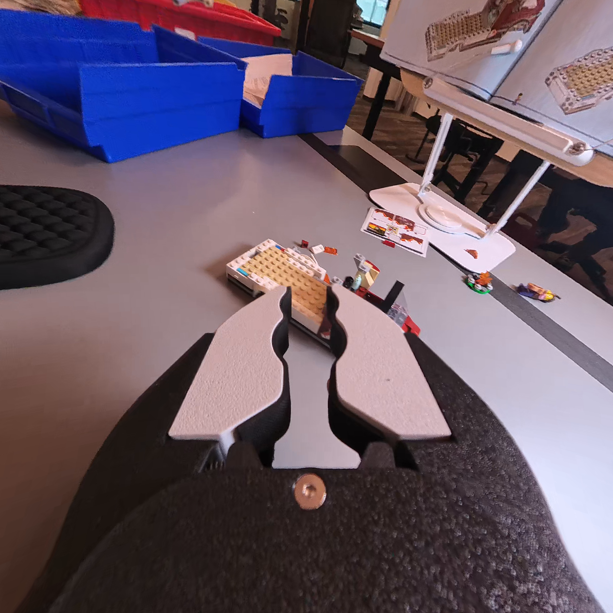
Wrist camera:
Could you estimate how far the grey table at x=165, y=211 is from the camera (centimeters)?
31.3 cm
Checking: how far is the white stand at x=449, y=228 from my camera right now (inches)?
16.6 in
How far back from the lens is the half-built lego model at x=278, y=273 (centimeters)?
25.9 cm
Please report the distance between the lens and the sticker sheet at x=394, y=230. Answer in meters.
0.396 m
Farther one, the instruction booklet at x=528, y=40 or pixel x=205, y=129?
pixel x=205, y=129
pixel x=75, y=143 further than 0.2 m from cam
yes
